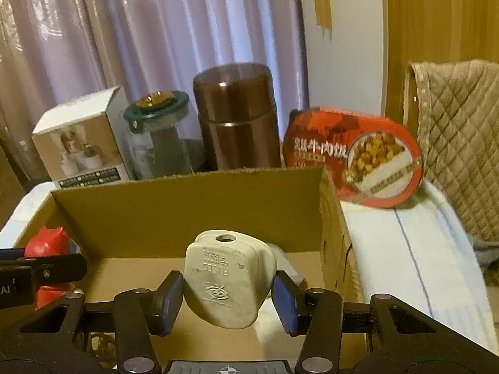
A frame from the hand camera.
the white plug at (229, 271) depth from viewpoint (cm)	12.5
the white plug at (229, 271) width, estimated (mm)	39
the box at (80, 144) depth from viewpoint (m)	0.399
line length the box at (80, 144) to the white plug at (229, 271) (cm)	36.7
